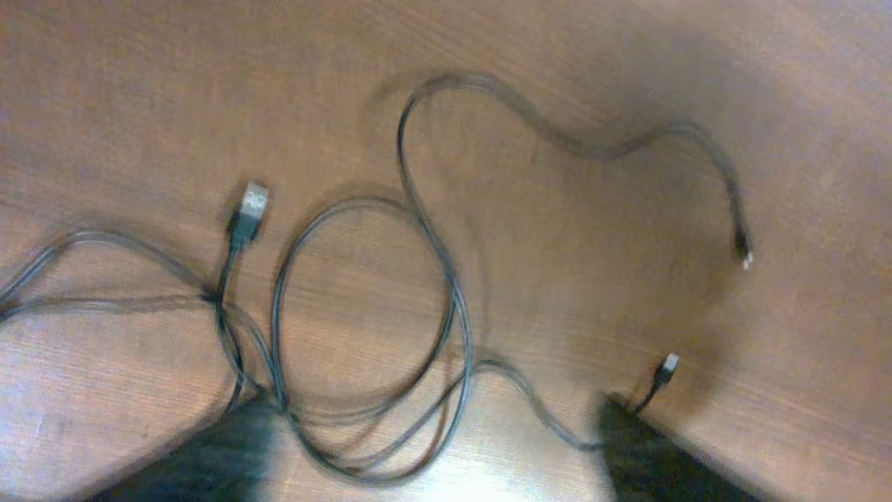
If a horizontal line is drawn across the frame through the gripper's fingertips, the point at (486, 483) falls below it.
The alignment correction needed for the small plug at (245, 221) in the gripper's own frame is 11 centimetres left and 2 centimetres down.
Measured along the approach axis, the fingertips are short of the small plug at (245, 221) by 16 centimetres.
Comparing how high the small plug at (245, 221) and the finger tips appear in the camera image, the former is higher.
